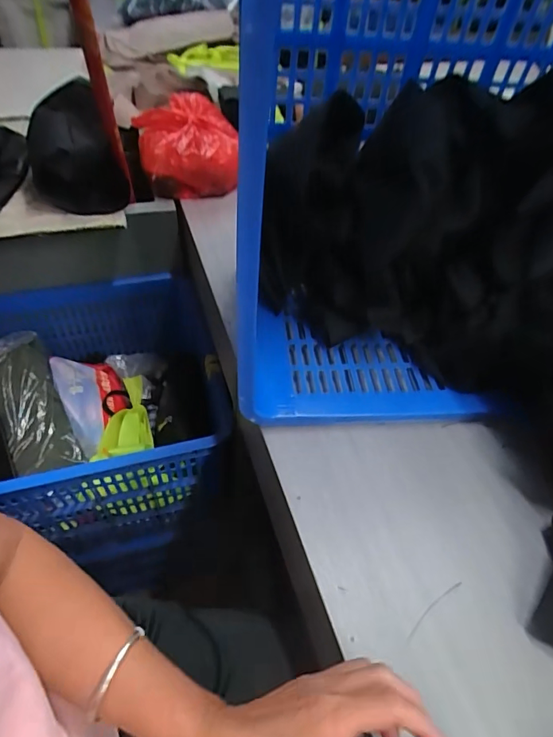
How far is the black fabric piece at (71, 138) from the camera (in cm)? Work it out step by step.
Edges: (58, 87), (107, 214)
Real size ≈ 23.0 cm
Apparent size = √((107 − 58)² + (214 − 87)²) = 136 px
Focal length ≈ 440 px
Depth = focal length × real size ÷ apparent size = 440 × 23.0 ÷ 136 = 74.4 cm
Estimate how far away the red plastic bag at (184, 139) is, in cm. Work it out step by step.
Edges: (184, 92), (184, 199)
Real size ≈ 20.7 cm
Apparent size = 199 − 92 = 107 px
Depth = focal length × real size ÷ apparent size = 440 × 20.7 ÷ 107 = 85.1 cm
